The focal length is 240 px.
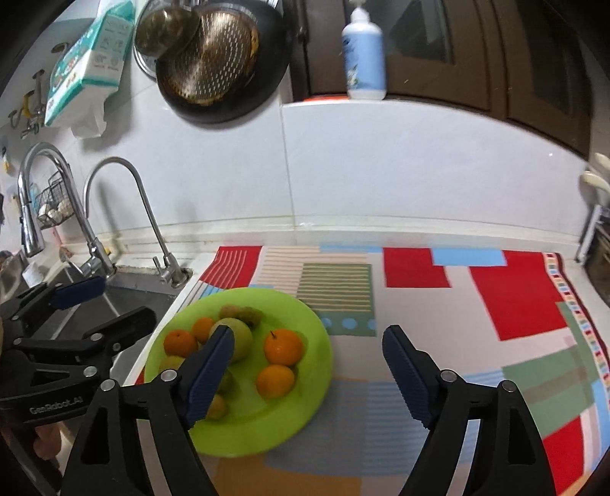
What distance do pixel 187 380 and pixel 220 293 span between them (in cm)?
25.3

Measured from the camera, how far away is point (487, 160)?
270mm

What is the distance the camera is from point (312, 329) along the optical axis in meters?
0.25

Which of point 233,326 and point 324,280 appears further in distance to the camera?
point 324,280

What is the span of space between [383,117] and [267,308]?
1.001ft

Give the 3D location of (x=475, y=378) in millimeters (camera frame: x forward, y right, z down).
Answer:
(186, 183, 127)

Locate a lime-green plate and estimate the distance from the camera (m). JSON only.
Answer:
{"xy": [305, 385], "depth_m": 0.201}

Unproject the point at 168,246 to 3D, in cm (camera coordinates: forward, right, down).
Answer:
(45.5, -31.0, -3.5)

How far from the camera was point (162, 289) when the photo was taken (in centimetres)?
38.6

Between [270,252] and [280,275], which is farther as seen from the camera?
[270,252]

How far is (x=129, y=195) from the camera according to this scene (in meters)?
0.41

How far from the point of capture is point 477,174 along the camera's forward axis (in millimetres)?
289

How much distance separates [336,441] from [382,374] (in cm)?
8.5

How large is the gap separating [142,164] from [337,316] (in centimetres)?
46.6

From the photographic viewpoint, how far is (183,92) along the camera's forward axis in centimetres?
24.1

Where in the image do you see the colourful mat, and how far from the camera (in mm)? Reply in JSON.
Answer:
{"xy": [476, 304], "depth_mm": 269}

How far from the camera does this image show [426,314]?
0.27 m

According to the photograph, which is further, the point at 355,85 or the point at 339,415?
the point at 355,85

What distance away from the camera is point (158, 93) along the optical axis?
26.8cm
